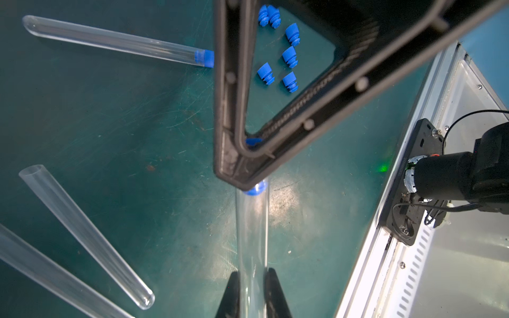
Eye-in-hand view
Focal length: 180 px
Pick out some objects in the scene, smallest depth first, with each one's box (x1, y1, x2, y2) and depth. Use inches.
- blue tube cap: [195, 50, 214, 68], 7.7 in
- blue tube cap: [257, 63, 275, 85], 8.2 in
- blue tube cap: [267, 5, 281, 29], 8.6 in

